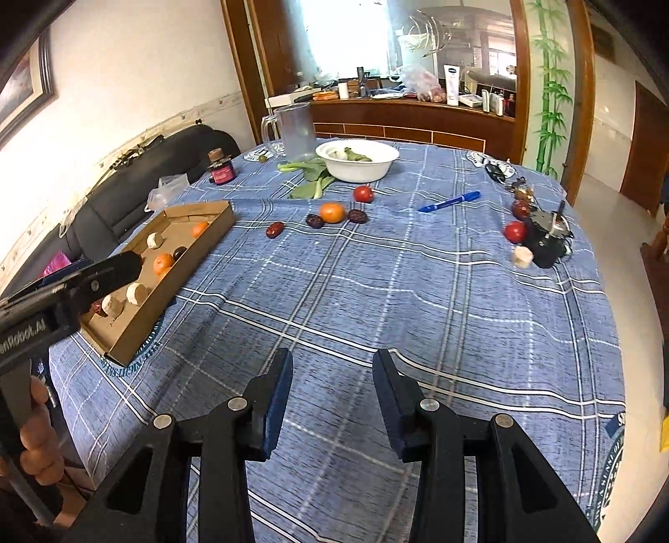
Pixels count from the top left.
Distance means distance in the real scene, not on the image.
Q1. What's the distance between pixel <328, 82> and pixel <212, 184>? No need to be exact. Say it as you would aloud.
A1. one hundred two centimetres

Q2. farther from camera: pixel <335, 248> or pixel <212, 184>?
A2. pixel <212, 184>

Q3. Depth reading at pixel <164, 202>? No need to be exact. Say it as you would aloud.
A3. eighty-one centimetres

